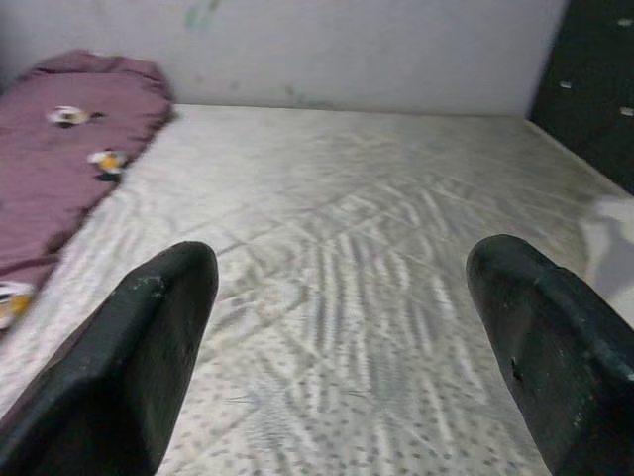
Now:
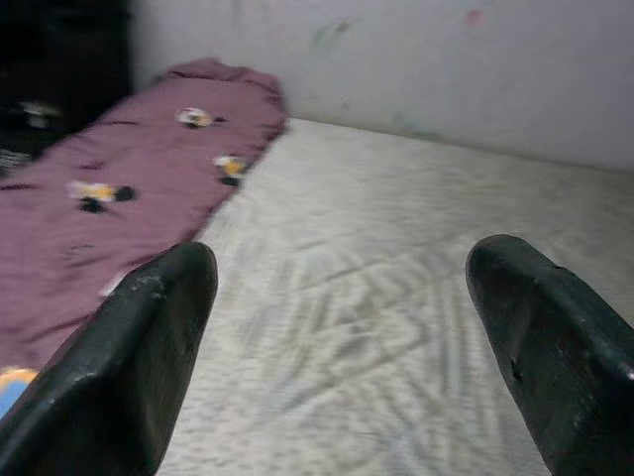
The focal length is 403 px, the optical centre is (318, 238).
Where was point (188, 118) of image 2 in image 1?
[60, 117]
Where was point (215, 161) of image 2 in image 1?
[90, 158]
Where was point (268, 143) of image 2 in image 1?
[153, 133]
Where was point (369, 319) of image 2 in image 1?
[251, 290]
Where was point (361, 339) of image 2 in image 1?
[241, 310]
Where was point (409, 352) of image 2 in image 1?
[288, 313]
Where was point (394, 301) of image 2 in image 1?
[277, 269]
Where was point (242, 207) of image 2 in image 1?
[122, 202]
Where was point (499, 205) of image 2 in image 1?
[386, 162]
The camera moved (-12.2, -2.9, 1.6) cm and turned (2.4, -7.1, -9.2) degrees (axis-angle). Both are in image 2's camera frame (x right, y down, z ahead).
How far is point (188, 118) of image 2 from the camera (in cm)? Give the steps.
Same point in image 1: (60, 117)
Lens distortion: small
Corrected for the turn = (60, 117) rotated by (-2.4, 7.1, 9.2) degrees = (147, 109)
Parallax in x = 147 - 188 = -41 px
Pixels from centre = 147 - 318 = -171 px
Depth = (focal length * move right - pixels from centre * move ahead) / parallax = (403 * (-12.2) - (-171) * 1.6) / (-41) = (-4916.6 - (-273.6)) / (-41) = -4643 / (-41) = 113.2 cm
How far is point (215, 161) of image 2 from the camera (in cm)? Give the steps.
Same point in image 1: (90, 158)
Lens distortion: small
Corrected for the turn = (90, 158) rotated by (-2.4, 7.1, 9.2) degrees = (166, 150)
Parallax in x = 166 - 215 = -49 px
Pixels from centre = 166 - 318 = -152 px
Depth = (focal length * move right - pixels from centre * move ahead) / parallax = (403 * (-12.2) - (-152) * 1.6) / (-49) = (-4916.6 - (-243.2)) / (-49) = -4673.4 / (-49) = 95.4 cm
